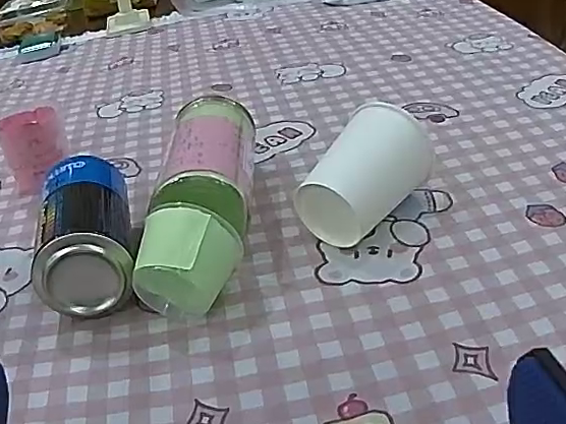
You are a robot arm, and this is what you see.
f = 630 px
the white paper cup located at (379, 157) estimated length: 106 mm.
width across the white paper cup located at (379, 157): 60 mm.
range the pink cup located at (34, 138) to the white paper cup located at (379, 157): 292 mm.
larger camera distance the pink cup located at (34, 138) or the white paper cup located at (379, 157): The pink cup.
